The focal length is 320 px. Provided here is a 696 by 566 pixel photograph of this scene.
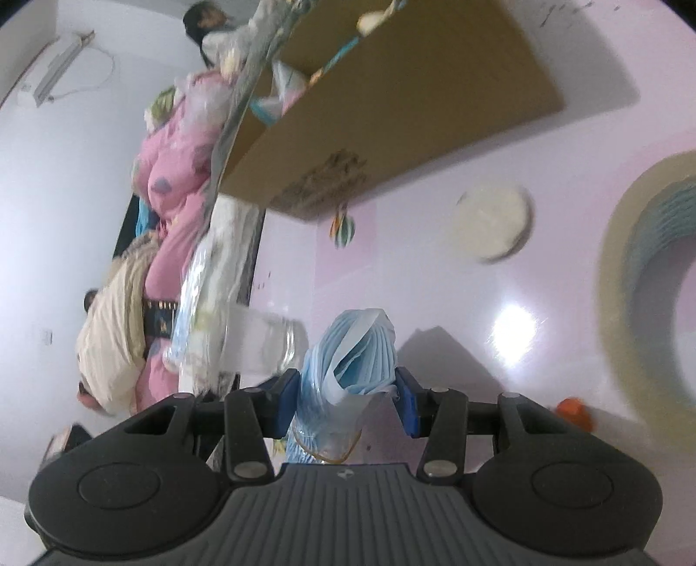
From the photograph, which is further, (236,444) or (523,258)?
(523,258)

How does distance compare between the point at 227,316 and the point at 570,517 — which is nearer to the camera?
the point at 570,517

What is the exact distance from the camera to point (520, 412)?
0.255ft

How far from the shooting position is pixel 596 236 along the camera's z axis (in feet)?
0.401

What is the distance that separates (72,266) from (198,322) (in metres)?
2.155

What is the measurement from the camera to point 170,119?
2.683 ft

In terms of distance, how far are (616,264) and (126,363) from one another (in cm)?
74.5

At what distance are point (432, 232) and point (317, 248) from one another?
0.147 m

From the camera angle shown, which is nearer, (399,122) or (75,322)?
(399,122)

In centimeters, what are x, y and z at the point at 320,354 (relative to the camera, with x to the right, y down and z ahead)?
(-1.1, 2.3, 13.2)

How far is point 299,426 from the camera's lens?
5.12 inches

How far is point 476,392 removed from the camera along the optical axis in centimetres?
16.3

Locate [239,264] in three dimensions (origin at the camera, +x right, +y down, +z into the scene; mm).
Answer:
(-162, -51, 473)

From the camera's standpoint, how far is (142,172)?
83.7cm

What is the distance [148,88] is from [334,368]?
3151 mm

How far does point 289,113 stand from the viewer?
0.606ft

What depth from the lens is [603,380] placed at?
0.109 m
